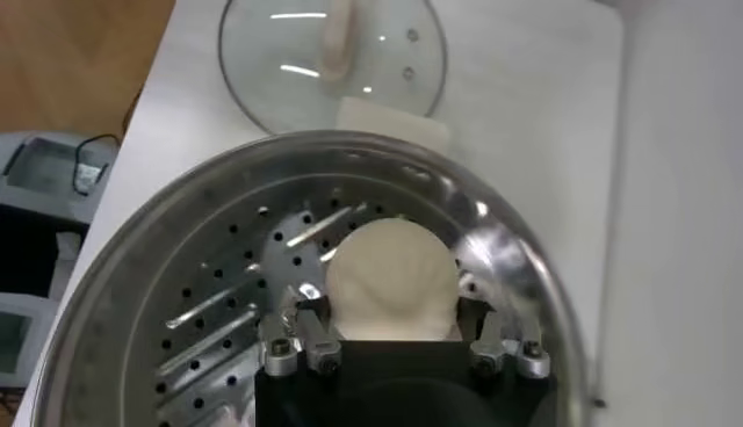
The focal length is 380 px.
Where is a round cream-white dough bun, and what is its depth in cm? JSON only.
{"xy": [392, 291], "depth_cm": 21.8}
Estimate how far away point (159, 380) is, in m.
0.25
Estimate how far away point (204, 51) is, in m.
0.46
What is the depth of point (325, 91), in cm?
46.3
